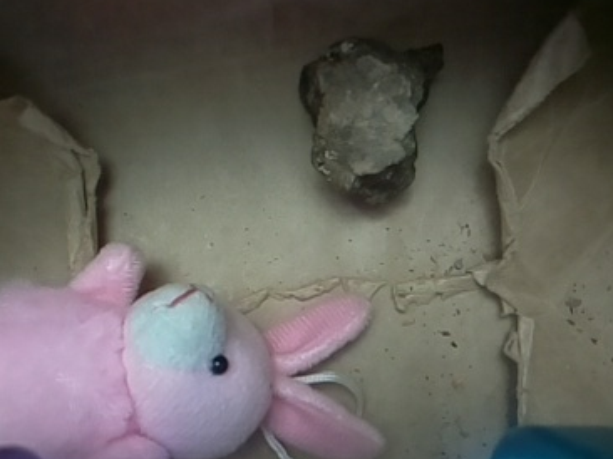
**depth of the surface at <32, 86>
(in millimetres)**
144mm.

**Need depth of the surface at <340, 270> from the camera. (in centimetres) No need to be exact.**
15cm.

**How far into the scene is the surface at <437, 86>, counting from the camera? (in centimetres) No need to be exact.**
16cm.

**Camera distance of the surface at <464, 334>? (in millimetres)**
149mm.

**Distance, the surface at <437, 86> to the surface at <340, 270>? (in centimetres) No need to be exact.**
6cm.

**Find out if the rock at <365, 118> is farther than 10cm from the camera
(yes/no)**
Yes.

